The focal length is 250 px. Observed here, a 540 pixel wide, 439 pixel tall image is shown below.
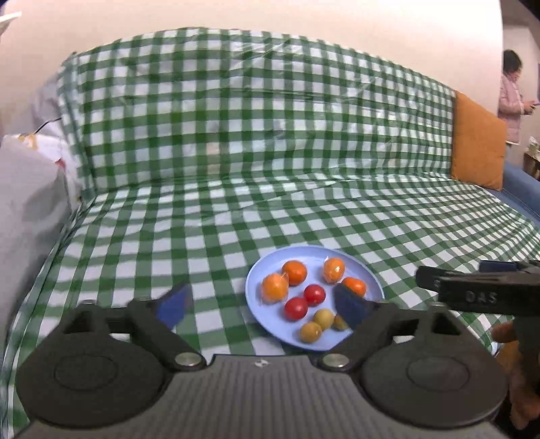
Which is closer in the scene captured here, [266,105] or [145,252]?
[145,252]

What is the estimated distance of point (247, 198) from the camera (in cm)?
59.4

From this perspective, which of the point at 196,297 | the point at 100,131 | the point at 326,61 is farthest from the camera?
the point at 326,61

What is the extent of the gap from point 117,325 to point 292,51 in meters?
0.764

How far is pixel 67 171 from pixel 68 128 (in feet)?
0.390

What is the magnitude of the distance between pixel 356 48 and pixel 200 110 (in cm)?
60.4

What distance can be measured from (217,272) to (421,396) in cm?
37.7

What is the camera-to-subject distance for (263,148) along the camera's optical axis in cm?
66.8

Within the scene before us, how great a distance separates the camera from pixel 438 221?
582mm

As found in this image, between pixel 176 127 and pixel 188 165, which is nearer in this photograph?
pixel 176 127

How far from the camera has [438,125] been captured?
33.02 inches

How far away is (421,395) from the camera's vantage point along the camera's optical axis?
0.039 meters

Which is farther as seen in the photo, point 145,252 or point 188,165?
point 188,165

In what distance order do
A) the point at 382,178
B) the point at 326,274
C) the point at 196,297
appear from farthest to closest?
the point at 382,178 > the point at 326,274 > the point at 196,297

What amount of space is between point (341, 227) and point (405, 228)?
0.561 feet

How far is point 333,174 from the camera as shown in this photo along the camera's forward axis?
75.7 centimetres

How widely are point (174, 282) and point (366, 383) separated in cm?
35.9

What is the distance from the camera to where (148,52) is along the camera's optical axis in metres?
0.488

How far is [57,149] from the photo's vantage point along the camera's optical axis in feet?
1.443

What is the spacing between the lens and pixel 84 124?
0.479 meters

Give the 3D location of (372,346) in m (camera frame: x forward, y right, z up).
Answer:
(0.064, 0.032, -0.036)

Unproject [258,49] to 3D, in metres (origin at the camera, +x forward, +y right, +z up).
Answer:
(0.568, -0.015, 0.485)

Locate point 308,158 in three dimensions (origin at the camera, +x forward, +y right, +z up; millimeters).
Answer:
(726, 134, 200)
